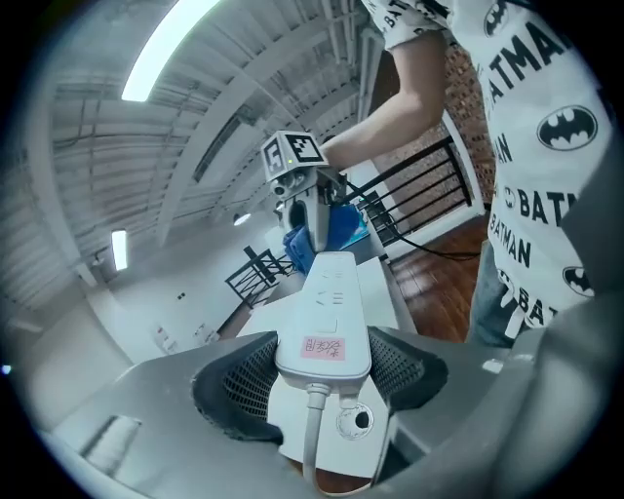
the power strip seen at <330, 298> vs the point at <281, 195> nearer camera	The power strip seen at <330, 298>.
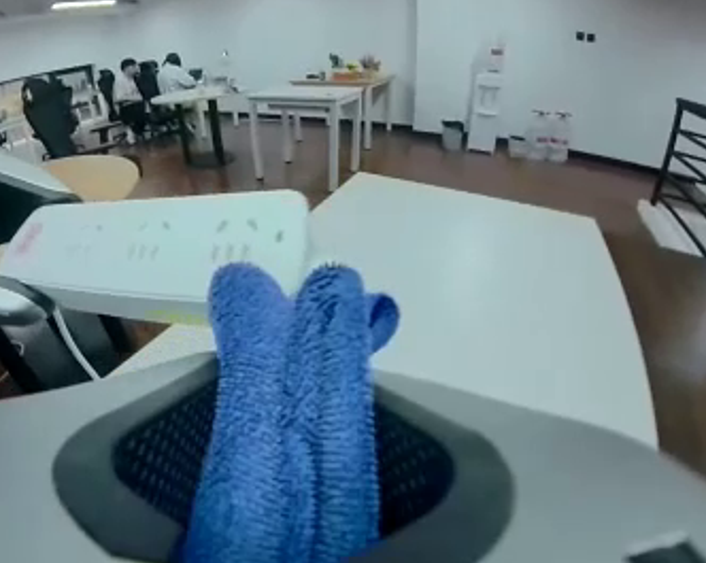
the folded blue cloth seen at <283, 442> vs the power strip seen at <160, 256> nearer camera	The folded blue cloth.
